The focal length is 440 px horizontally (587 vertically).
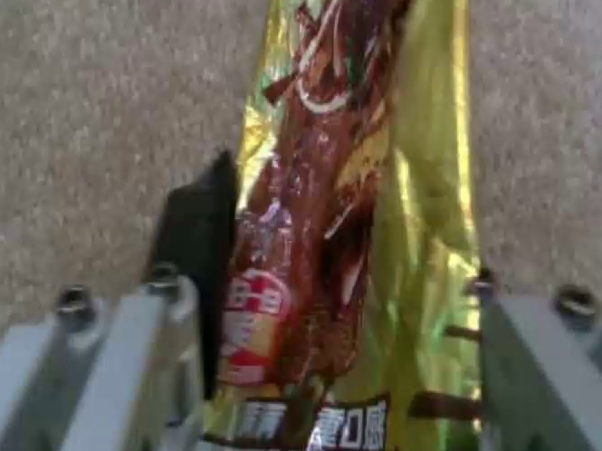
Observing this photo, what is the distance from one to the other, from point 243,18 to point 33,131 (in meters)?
0.076

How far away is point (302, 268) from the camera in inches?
4.23

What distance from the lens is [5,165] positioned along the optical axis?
0.422 ft

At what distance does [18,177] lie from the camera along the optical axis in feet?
0.418

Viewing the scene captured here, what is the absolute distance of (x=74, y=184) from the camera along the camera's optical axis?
127mm

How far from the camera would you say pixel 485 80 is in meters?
0.159

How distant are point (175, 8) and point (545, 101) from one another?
0.435ft

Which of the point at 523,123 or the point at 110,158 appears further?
the point at 523,123

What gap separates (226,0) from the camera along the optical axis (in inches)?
6.19

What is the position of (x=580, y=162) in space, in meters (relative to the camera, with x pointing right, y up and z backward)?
(0.092, 0.016, -0.156)

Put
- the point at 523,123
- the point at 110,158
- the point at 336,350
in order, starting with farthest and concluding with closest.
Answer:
the point at 523,123 > the point at 110,158 > the point at 336,350

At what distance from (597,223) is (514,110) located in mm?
36

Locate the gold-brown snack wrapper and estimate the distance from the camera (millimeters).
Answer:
(366, 137), 117 millimeters

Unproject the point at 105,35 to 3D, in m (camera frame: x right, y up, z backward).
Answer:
(-0.067, 0.049, -0.144)

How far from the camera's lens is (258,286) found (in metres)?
0.105

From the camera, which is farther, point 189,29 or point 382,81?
point 189,29

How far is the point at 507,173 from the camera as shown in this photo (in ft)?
0.494
